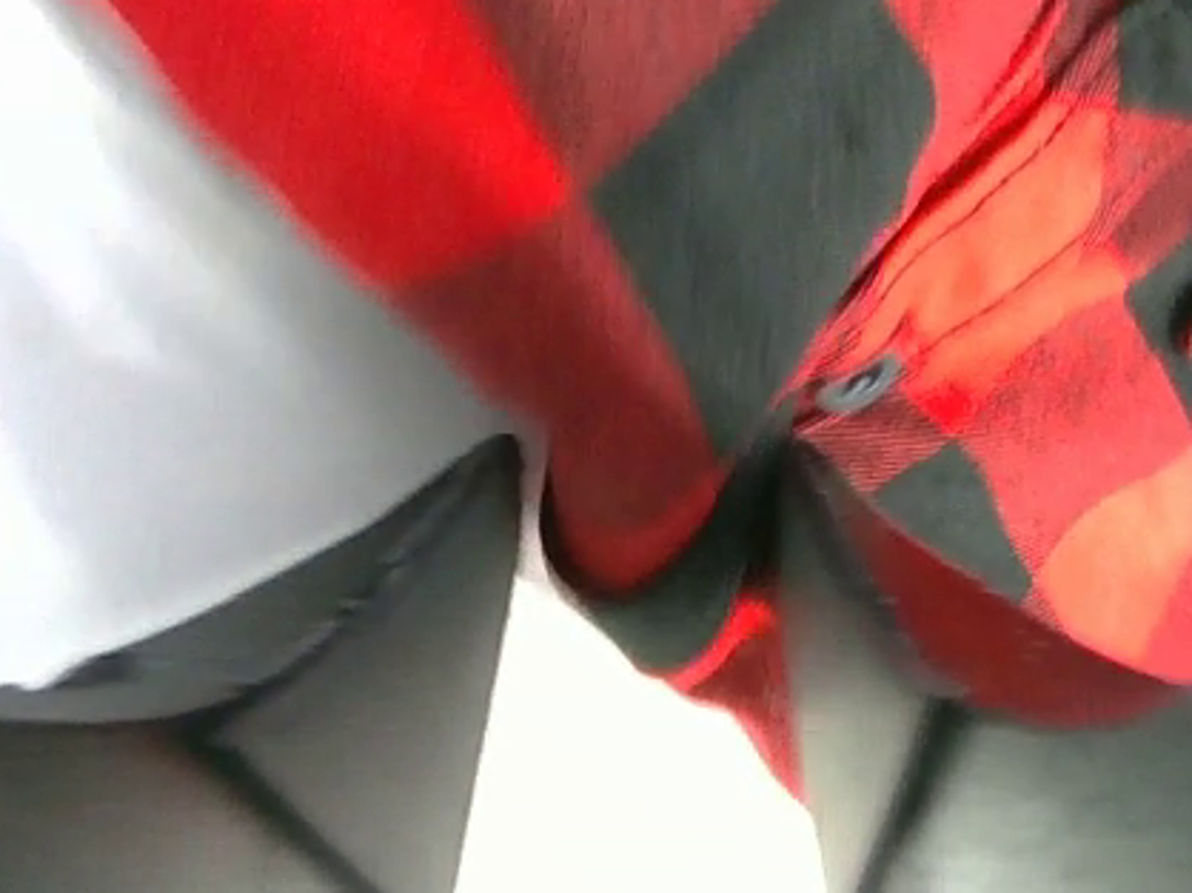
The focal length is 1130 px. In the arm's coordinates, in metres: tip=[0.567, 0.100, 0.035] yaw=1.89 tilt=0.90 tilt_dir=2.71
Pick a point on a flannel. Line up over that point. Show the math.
Flannel: at (902, 75)
Where the gripper would land: (646, 461)
Offset right in the image: about 0.017 m
Offset up in the image: about 0.051 m
Image right, in the arm's axes = (cos(yaw), sin(yaw)) = (cos(1.89), sin(1.89)) = (-0.314, 0.949)
Image up, in the arm's axes = (-sin(yaw), cos(yaw)) = (-0.949, -0.314)
Move = offset right * image right + offset up * image up = 0.017 * (-0.314, 0.949) + 0.051 * (-0.949, -0.314) = (-0.054, 0.000) m
Goal = tip + move = (0.567, 0.100) + (-0.054, 0.000) = (0.513, 0.100) m
Distance to move = sqrt((-0.054)^2 + 0.000^2) = 0.054 m
Lined up before moving (within 0.02 m)? 0.054 >= 0.02, so no
